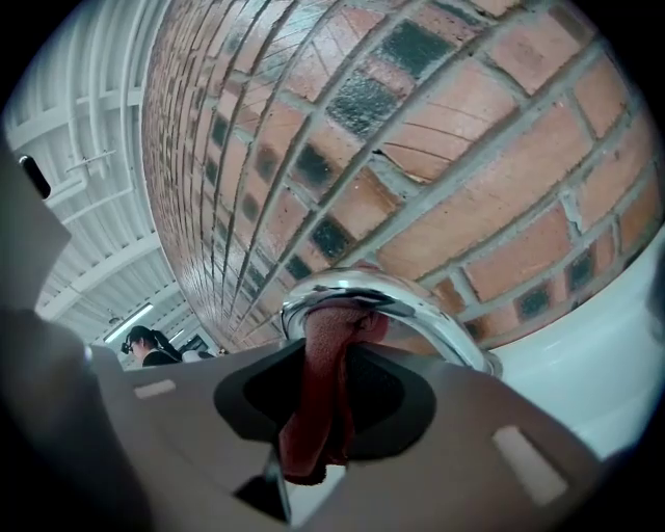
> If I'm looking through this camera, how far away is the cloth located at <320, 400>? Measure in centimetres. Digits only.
7.9
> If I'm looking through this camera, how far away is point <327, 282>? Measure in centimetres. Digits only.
10.0
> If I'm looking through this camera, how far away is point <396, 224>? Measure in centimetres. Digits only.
13.1
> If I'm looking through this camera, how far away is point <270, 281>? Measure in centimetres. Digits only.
28.1
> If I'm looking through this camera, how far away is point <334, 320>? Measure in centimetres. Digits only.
9.7
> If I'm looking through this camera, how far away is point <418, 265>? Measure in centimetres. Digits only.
13.9
